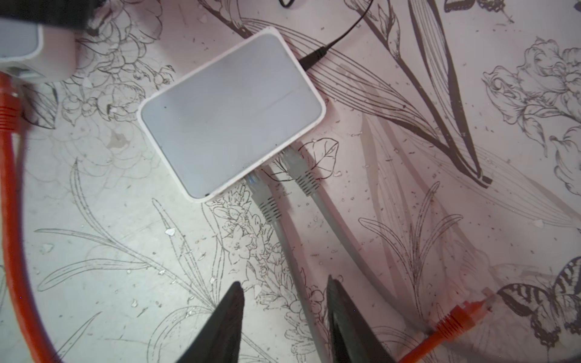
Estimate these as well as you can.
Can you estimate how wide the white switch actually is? 69 mm
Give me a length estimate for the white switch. 104 mm
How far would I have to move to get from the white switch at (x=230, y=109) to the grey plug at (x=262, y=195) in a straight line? 55 mm
